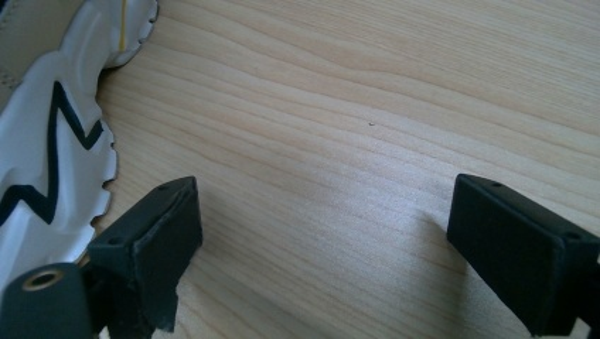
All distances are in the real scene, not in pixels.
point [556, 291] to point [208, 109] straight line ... 12 cm
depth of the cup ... No cup visible
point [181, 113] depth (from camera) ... 13 cm
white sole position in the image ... [48, 163]
